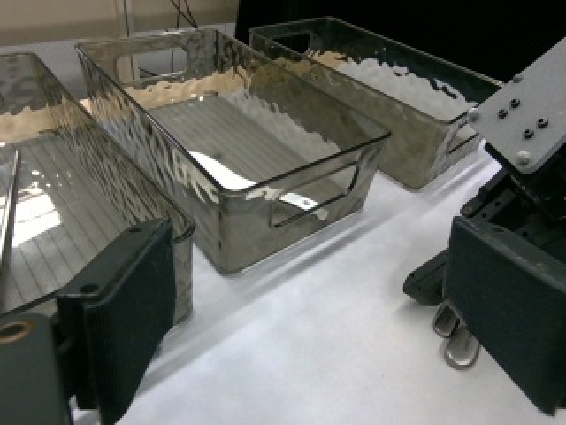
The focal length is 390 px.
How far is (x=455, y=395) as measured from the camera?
0.737 feet

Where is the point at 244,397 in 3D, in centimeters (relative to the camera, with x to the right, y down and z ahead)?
(-2.1, 10.1, 20.8)

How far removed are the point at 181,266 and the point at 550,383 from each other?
6.70 inches

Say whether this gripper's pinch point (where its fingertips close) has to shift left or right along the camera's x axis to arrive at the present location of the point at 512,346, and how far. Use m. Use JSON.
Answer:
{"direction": "right", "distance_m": 0.035}

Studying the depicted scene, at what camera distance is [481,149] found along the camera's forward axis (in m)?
0.461

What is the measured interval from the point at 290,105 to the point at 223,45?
0.400ft

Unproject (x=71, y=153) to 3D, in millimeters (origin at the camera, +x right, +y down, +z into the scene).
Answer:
(-192, -54, 346)

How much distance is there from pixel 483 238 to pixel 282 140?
0.342m

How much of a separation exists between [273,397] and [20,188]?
10.12 inches

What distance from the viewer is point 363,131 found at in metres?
0.318

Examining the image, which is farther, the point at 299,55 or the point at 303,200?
the point at 299,55

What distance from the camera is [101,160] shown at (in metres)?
0.280

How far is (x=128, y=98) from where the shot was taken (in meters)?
0.289

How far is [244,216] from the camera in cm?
23.6

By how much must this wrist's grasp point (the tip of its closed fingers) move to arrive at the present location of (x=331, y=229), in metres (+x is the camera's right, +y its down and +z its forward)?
(0.031, 0.006, 0.206)

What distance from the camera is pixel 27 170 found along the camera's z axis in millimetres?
323

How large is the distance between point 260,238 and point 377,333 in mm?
99

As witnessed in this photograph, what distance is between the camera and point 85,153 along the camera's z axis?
309mm

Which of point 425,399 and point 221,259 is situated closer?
point 425,399

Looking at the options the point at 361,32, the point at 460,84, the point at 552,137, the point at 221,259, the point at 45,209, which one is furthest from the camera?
the point at 361,32

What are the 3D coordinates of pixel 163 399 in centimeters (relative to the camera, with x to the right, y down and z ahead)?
(-6.3, 9.9, 20.2)

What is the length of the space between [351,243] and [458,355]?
0.110m

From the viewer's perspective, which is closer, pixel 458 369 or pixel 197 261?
pixel 458 369

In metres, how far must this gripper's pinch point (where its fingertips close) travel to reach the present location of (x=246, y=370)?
0.138

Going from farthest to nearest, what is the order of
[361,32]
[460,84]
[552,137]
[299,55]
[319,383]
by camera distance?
[361,32] > [460,84] > [299,55] > [319,383] > [552,137]

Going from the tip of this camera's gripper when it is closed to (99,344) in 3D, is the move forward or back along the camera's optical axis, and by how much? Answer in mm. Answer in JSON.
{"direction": "back", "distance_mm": 48}

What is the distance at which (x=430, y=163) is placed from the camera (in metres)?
0.357
